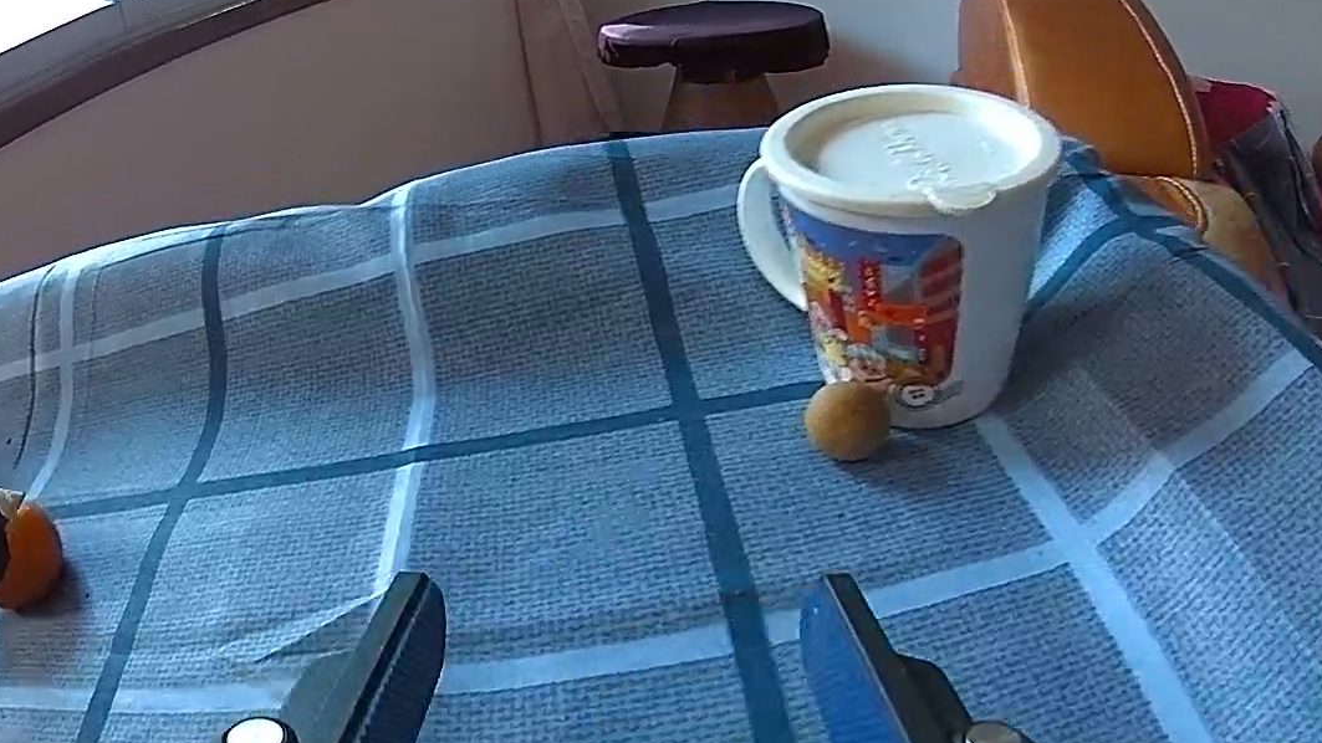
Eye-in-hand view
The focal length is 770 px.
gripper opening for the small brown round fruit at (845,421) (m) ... 0.029
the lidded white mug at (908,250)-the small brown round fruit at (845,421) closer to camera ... lidded white mug
